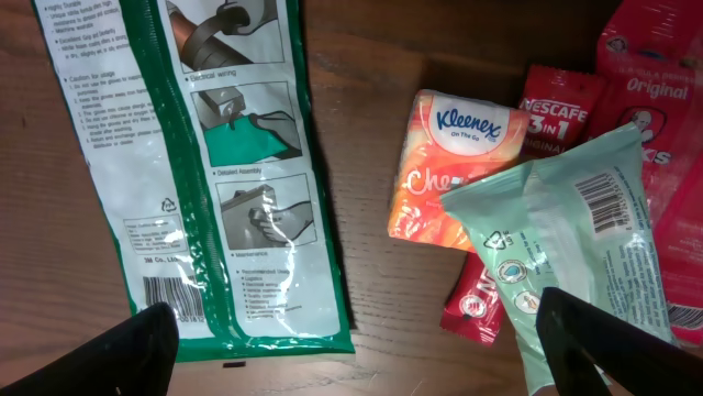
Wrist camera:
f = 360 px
Identify whichever of the Kleenex pack at [456, 165] and point [135, 334] lies farther from the camera.
Options: point [135, 334] | the Kleenex pack at [456, 165]
-> the Kleenex pack at [456, 165]
Identify whichever of point [379, 107] and point [626, 246] lies farther from the camera.
Options: point [626, 246] | point [379, 107]
-> point [379, 107]
Identify whichever of the pale green wipes pack at [571, 242] and point [202, 166] lies farther from the camera.
Options: point [202, 166] | the pale green wipes pack at [571, 242]
-> point [202, 166]
The red Nescafe sachet at [549, 122] closer than 8 centimetres to the lens?
Options: Yes | No
-> No
Judging from the image, how far is the red Nescafe sachet at [549, 122] from the pale green wipes pack at [571, 242]?
Options: 5.7 centimetres | 9.9 centimetres
-> 5.7 centimetres
